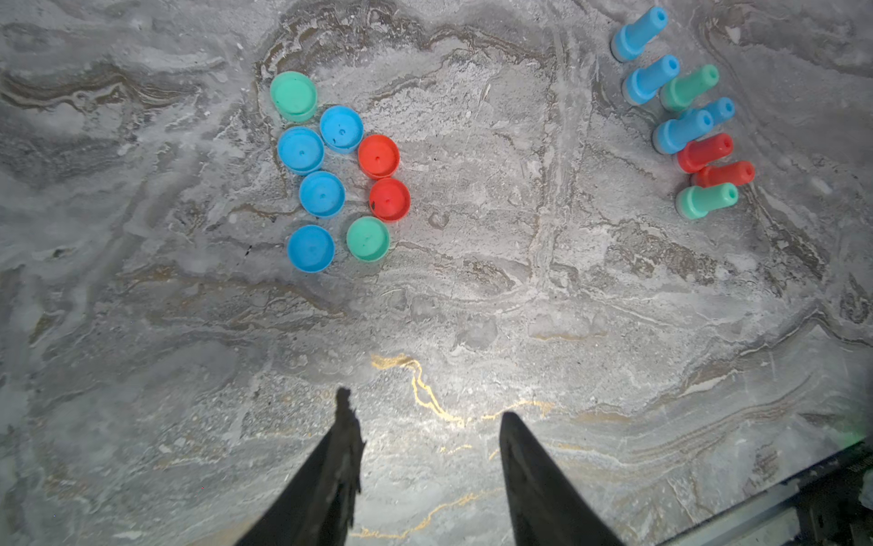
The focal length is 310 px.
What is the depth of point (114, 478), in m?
0.152
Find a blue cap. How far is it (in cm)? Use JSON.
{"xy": [301, 149], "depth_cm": 18.6}
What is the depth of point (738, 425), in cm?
26.2
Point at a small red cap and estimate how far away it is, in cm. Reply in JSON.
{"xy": [389, 194], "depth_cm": 19.6}
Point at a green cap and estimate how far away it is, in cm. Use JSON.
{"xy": [292, 88], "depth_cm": 18.8}
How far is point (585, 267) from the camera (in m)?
0.237
